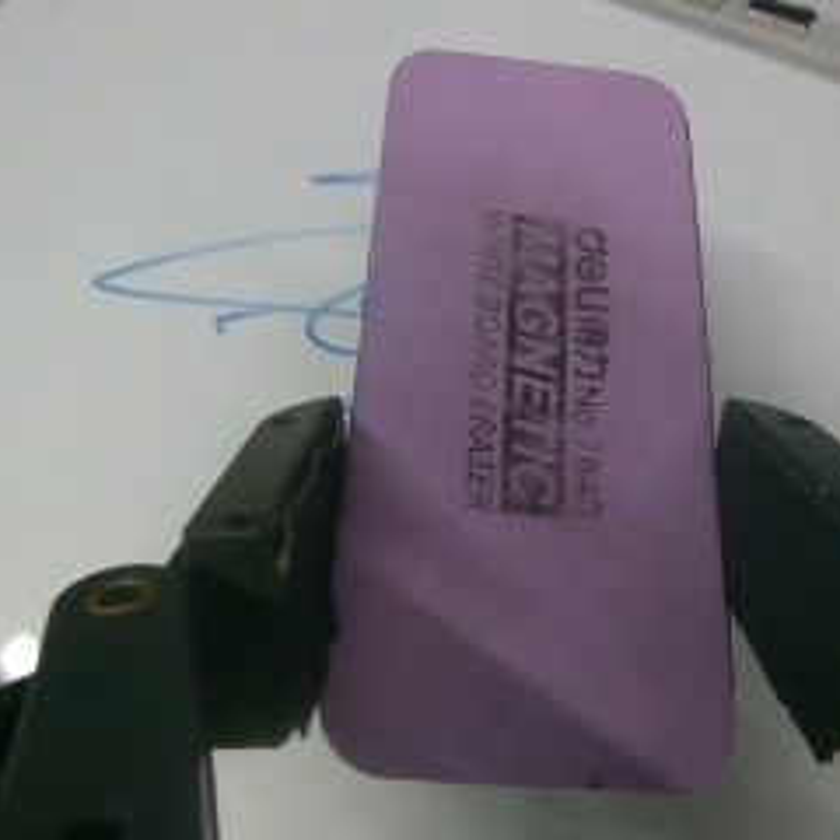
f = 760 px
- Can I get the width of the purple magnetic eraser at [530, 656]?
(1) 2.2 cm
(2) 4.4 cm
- (2) 4.4 cm
